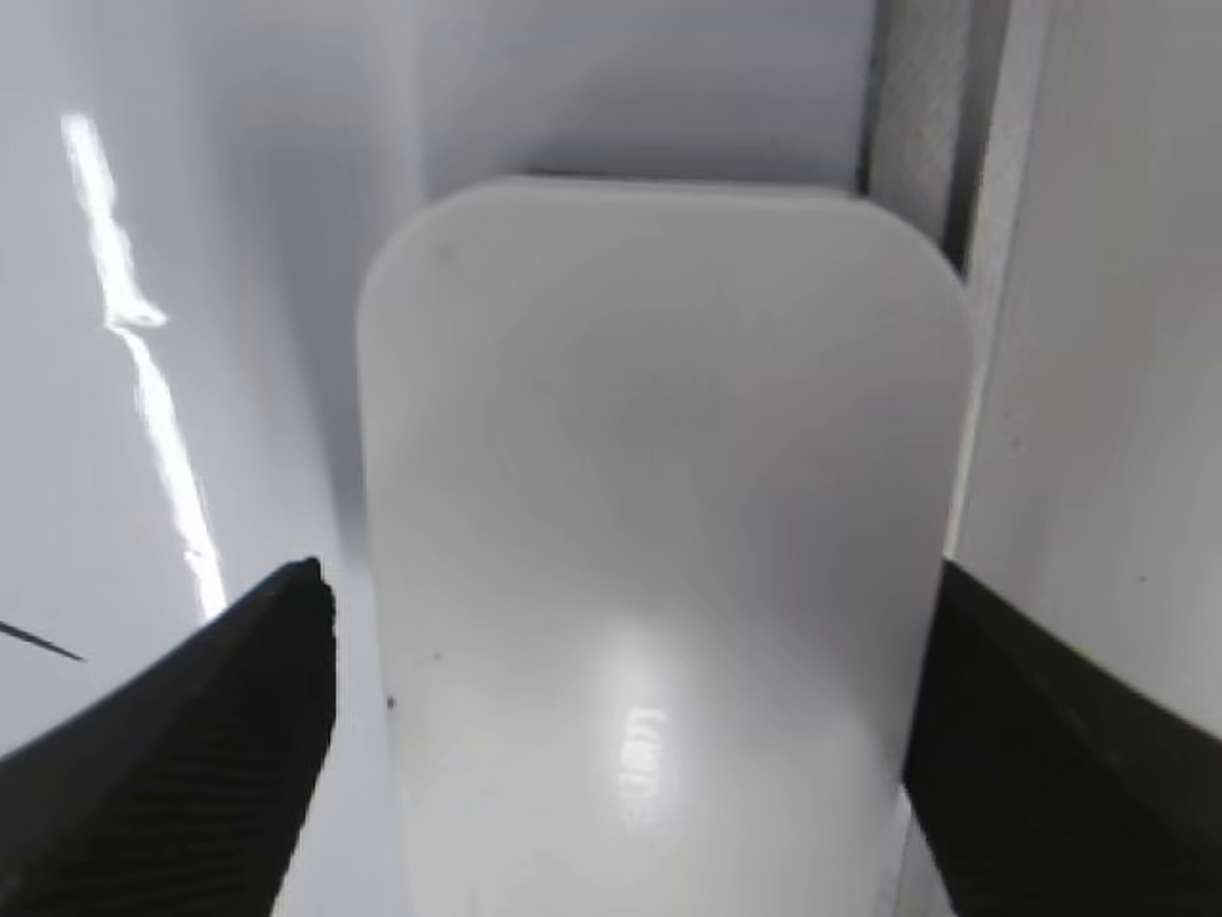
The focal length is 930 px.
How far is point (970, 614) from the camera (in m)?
0.098
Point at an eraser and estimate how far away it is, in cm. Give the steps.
Pixel: (659, 518)
Endpoints: (371, 547), (942, 547)
Size in pixels = 942 - 371 = 571 px
Real size ≈ 6.1 cm
Depth = focal length × real size / size in pixels = 930 × 6.1 / 571 = 9.9 cm
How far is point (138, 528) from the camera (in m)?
0.149
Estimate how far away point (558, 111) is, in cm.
11.4
